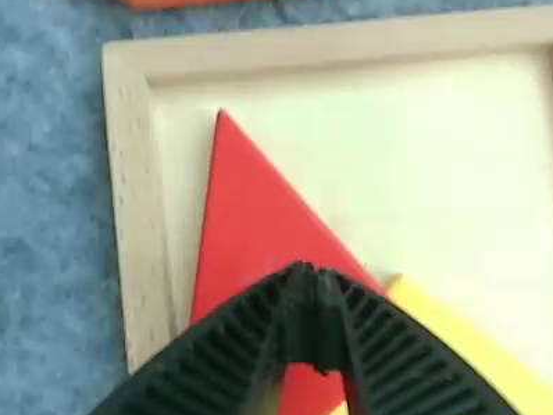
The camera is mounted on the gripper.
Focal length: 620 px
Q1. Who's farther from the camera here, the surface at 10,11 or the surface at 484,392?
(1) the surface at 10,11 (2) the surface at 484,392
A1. 1

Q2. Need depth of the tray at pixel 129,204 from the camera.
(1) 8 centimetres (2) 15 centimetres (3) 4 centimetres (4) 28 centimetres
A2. 2

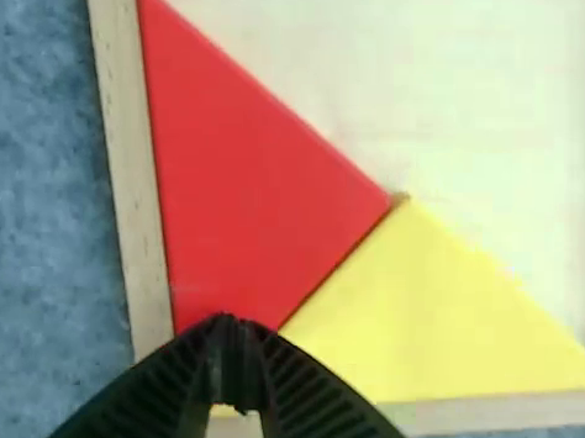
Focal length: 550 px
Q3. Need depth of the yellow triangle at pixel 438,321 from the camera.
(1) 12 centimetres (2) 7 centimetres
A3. 1

